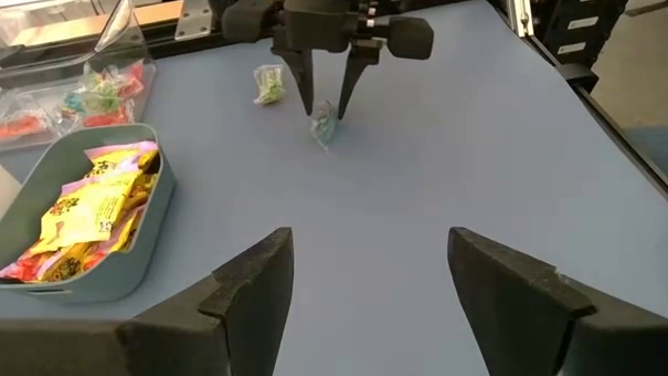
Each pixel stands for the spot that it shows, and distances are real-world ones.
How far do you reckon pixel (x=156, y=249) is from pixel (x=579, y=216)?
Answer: 35.8 cm
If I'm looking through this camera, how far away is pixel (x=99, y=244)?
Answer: 27.6 cm
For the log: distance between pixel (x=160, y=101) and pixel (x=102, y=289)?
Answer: 26.2 cm
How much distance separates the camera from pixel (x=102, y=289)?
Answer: 26.7 cm
